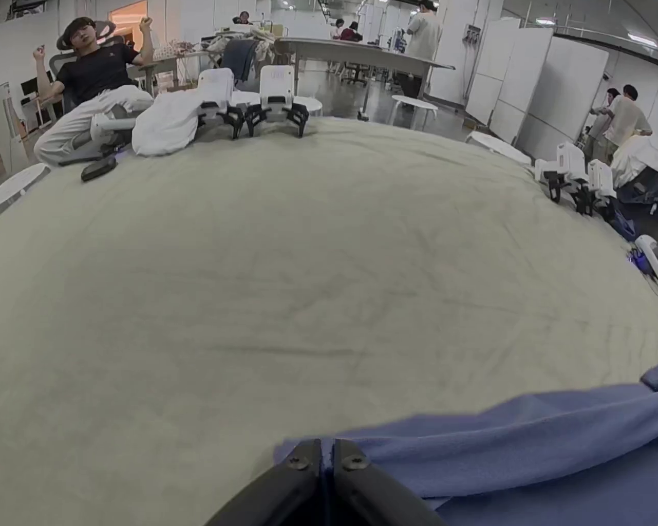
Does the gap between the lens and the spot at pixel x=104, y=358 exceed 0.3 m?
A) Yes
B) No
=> B)
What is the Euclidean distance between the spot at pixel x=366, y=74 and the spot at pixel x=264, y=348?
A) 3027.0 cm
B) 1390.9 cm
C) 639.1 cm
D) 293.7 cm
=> C)
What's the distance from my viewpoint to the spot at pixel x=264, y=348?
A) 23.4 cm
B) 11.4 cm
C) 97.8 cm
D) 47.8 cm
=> A)
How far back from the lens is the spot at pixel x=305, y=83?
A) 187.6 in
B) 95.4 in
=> A)
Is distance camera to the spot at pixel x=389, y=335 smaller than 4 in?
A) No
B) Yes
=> A)
